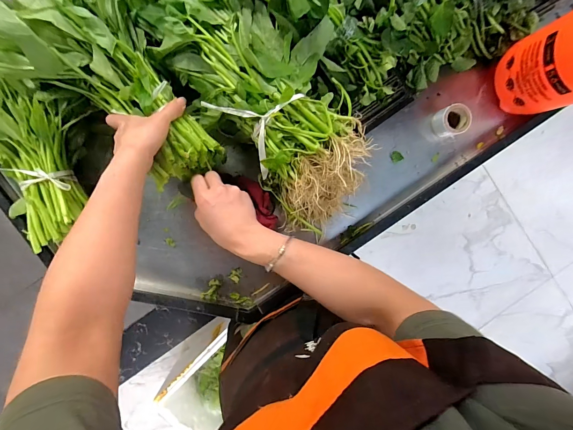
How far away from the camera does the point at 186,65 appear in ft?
1.52

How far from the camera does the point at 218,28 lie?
1.483 ft

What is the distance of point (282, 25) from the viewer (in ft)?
1.47

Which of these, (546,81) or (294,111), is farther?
(546,81)

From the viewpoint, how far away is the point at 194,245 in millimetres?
595

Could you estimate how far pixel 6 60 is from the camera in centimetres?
44.2

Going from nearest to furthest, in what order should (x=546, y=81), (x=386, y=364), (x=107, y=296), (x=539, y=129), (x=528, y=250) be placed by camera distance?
(x=386, y=364), (x=107, y=296), (x=546, y=81), (x=528, y=250), (x=539, y=129)

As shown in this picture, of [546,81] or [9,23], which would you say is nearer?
[9,23]

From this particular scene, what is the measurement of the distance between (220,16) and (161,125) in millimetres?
199

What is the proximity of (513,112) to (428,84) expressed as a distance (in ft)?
0.54

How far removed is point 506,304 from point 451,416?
5.017 feet

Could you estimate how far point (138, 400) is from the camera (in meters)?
1.40

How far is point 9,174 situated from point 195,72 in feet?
1.16

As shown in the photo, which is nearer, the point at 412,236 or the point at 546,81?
the point at 546,81

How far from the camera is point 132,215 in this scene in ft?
1.15

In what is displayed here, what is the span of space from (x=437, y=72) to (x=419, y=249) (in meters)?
1.02

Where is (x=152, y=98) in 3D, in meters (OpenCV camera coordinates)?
(-0.196, -0.171, 0.438)

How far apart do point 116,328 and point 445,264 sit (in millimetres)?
1461

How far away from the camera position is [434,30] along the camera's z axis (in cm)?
48.7

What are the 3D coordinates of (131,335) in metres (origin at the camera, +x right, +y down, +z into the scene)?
(-0.715, 0.555, 1.373)

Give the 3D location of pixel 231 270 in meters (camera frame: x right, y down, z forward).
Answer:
(-0.109, 0.111, 0.595)

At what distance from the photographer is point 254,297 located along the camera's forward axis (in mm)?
599

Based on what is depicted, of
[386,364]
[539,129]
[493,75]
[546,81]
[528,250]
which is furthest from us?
[539,129]
